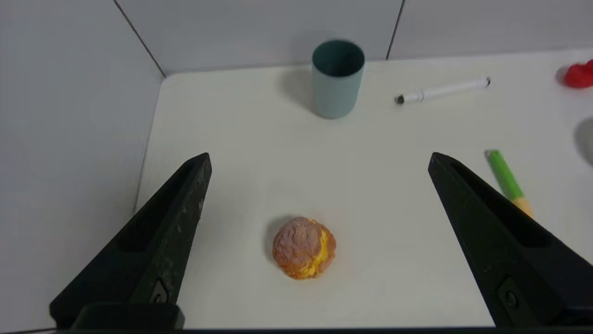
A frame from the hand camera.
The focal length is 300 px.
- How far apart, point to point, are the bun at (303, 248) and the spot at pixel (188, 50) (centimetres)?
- 37.9 cm
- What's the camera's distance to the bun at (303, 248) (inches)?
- 13.6 in
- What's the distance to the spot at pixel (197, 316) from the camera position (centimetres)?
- 37.6 cm
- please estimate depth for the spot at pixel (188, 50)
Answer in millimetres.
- 502 mm
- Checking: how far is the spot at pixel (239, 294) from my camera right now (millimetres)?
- 384 mm
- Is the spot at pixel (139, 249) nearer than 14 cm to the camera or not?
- Yep
